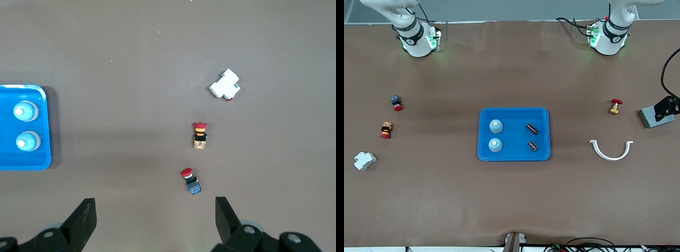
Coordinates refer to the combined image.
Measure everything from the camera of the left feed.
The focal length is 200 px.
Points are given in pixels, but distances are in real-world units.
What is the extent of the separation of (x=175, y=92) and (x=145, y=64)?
0.411ft

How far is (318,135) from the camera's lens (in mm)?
627

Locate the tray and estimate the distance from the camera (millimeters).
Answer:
[46, 131], 611 millimeters

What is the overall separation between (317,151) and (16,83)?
3.176 ft

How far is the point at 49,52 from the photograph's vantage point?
0.613 metres

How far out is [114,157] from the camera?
649 mm

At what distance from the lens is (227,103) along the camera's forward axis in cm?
62.1

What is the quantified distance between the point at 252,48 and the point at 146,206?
1.958ft

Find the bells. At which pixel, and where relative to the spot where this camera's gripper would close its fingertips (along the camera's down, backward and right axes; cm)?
(25, 112), offset (-10.3, -43.0, -41.3)

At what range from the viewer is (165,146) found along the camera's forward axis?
2.107 ft

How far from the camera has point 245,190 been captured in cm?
65.4

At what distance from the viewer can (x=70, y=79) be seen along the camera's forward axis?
0.622 m

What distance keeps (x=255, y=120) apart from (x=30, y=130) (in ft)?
2.323

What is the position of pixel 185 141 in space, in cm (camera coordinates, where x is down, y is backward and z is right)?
(4.8, -63.9, 4.9)

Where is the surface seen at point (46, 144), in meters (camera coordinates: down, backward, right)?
(0.053, -0.616, -0.377)

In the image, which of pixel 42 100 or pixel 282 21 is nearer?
pixel 282 21

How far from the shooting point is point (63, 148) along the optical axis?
0.649 meters

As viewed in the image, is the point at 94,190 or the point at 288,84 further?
the point at 94,190
